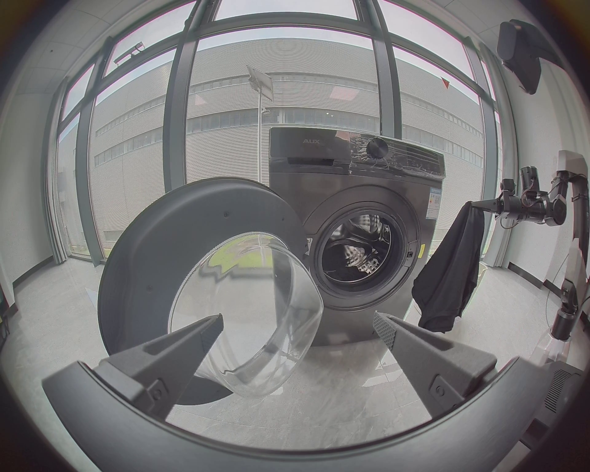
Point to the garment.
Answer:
(449,270)

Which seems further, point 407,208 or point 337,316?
point 337,316

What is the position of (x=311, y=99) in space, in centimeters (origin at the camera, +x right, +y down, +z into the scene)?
(11.5, -92.1, 87.2)

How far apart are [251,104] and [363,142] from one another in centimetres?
93.9

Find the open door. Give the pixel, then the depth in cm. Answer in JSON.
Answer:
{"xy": [209, 283], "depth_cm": 20.6}

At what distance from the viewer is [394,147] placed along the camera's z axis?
1.256 ft

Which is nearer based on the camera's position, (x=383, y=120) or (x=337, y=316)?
(x=337, y=316)

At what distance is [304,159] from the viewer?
1.281ft

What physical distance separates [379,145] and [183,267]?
1.691ft

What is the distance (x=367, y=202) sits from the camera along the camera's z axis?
443mm

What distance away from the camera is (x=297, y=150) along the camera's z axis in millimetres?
379

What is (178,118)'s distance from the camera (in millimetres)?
791

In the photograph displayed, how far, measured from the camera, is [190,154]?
37.32 inches

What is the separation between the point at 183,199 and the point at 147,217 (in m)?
0.045

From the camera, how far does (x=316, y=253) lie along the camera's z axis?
0.486m

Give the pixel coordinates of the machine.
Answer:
[362,234]

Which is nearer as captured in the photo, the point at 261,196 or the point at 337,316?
the point at 261,196

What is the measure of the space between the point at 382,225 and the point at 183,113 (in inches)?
55.23

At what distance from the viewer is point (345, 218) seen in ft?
1.477

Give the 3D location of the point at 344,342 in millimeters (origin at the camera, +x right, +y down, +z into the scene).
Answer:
(229, 489, 633)
